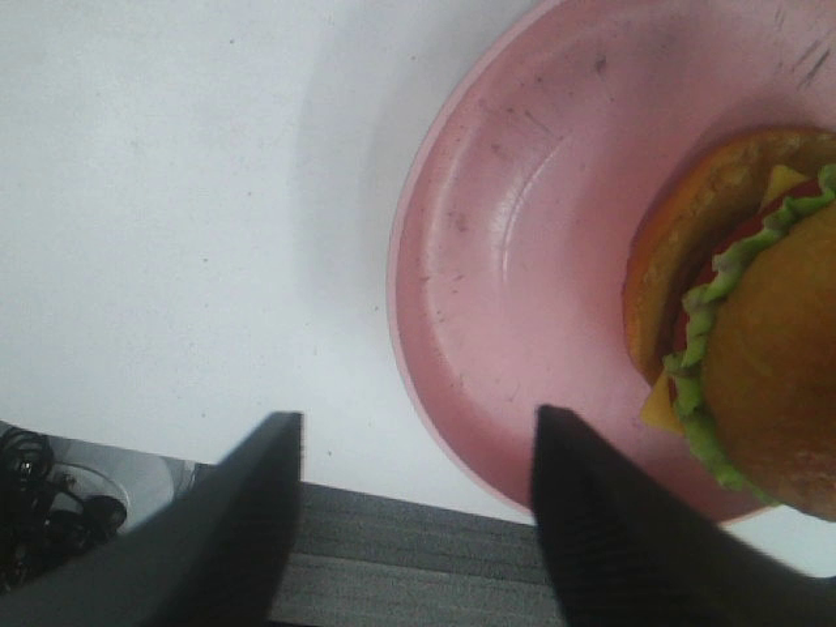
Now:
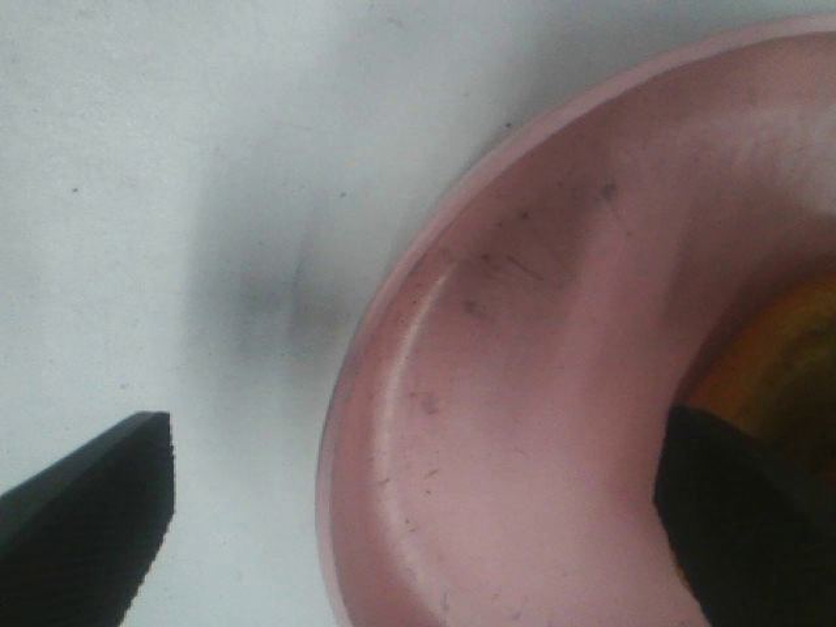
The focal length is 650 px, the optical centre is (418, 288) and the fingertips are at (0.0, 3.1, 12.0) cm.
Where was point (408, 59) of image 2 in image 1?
out of view
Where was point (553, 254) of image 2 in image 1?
[557, 111]
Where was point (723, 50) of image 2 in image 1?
out of view
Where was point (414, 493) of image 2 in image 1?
[446, 291]
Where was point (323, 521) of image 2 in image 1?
[391, 302]
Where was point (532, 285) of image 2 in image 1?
[541, 135]
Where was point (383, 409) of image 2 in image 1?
[430, 221]
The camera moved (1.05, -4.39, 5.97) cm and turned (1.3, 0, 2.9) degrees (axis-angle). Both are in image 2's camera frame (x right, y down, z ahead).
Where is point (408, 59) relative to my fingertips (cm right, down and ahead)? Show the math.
In image 1: out of view, so can't triangulate
Estimated depth ≈ 12.5 cm
Right of the camera = (x - centre x) * depth / focal length = (408 - 418) * 12.5 / 650 = -0.2 cm
Down from the camera = (y - centre y) * depth / focal length = (59 - 288) * 12.5 / 650 = -4.4 cm
From the fingertips = (right, down, depth) - fingertips = (-0.2, -4.4, 12.5) - (0.0, 3.1, 12.0) = (-0.2, -7.5, 0.5) cm
Between the fingers? no
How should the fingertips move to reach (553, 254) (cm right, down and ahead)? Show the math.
In image 1: (557, 111)
Lens distortion: small
With the camera's turn undone = (557, 111) rotated by (-1.3, 0, -2.9) degrees = (547, 120)
Disparity in y = 120 - 254 = -134 px
Pixels from centre = 120 - 288 = -168 px
Depth = (focal length * move down - pixels from centre * move ahead) / disparity = (650 * (-4.39) - (-168) * 5.97) / (-134) = (-2853.5 - (-1002.96)) / (-134) = -1850.54 / (-134) = 13.8 cm
Right of the camera = (x - centre x) * depth / focal length = (553 - 418) * 13.8 / 650 = 2.9 cm
Down from the camera = (y - centre y) * depth / focal length = (254 - 288) * 13.8 / 650 = -0.7 cm
From the fingertips = (right, down, depth) - fingertips = (2.9, -0.7, 13.8) - (0.0, 3.1, 12.0) = (2.9, -3.8, 1.8) cm
Between the fingers? no
